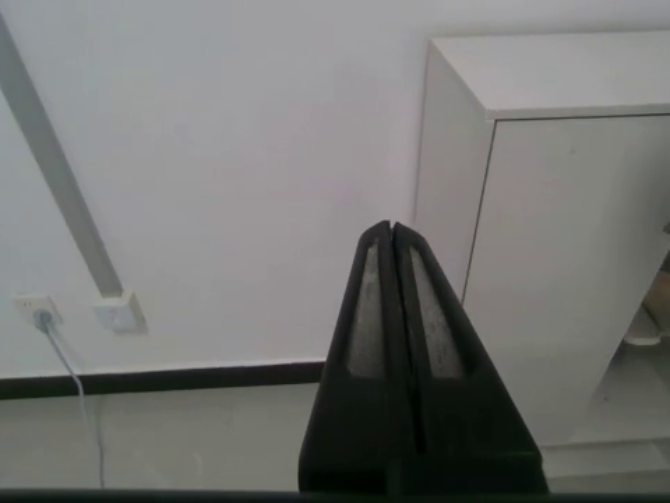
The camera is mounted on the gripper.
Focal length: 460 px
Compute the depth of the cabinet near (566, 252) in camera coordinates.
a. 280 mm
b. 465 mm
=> b
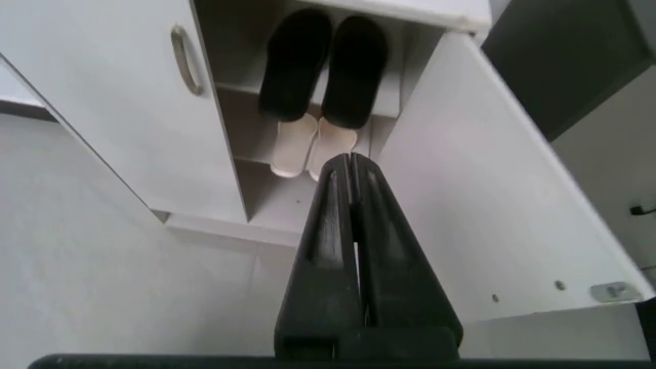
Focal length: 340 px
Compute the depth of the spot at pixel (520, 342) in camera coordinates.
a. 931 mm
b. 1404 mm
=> a
